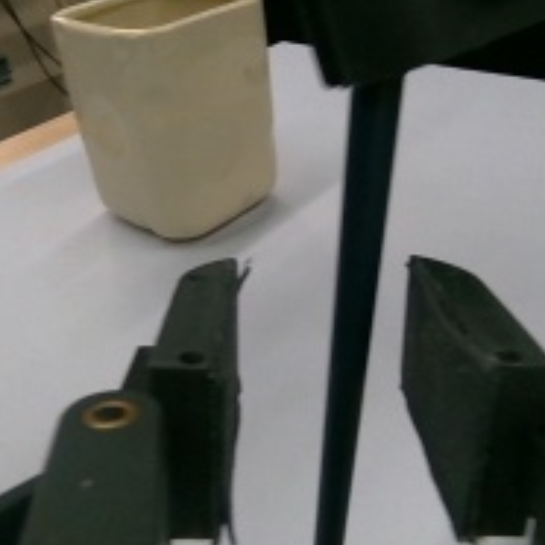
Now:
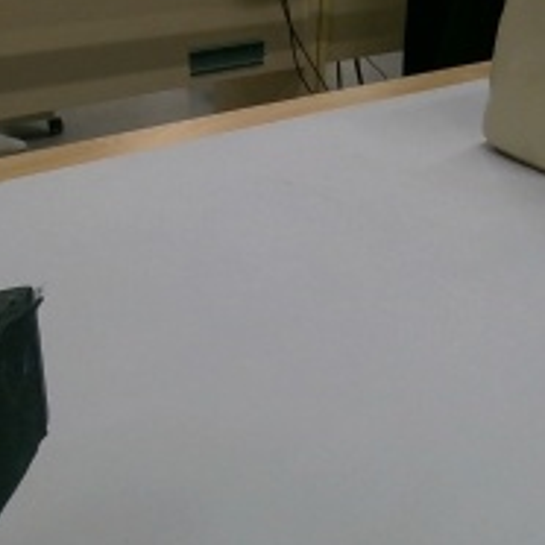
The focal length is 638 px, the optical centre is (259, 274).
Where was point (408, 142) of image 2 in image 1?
[24, 225]
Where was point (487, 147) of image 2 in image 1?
[112, 217]
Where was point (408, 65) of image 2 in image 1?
hidden
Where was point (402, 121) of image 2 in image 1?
[29, 191]
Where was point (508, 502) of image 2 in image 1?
out of view
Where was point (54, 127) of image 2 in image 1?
out of view
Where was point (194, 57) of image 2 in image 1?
out of view
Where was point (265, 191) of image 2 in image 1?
out of view
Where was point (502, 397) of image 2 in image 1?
out of view
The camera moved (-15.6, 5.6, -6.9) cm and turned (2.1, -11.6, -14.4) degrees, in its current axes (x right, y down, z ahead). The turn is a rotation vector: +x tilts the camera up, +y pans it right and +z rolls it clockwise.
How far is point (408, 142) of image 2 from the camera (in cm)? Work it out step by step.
In image 1: (24, 225)
Lens distortion: small
With the camera's turn undone = (24, 225) rotated by (-2.1, 11.6, 14.4) degrees = (177, 212)
Shift in x = 177 - 408 = -231 px
Pixels from centre = 177 - 259 = -82 px
Depth = (focal length * move right - pixels from centre * move ahead) / shift = (638 * (-15.6) - (-82) * (-6.9)) / (-231) = (-9952.8 - 565.8) / (-231) = -10518.6 / (-231) = 45.5 cm
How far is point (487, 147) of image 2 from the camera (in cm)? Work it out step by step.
In image 1: (112, 217)
Lens distortion: small
With the camera's turn undone = (112, 217) rotated by (-2.1, 11.6, 14.4) degrees = (258, 223)
Shift in x = 258 - 487 = -229 px
Pixels from centre = 258 - 259 = -1 px
Depth = (focal length * move right - pixels from centre * move ahead) / shift = (638 * (-15.6) - (-1) * (-6.9)) / (-229) = (-9952.8 - 6.9) / (-229) = -9959.7 / (-229) = 43.5 cm
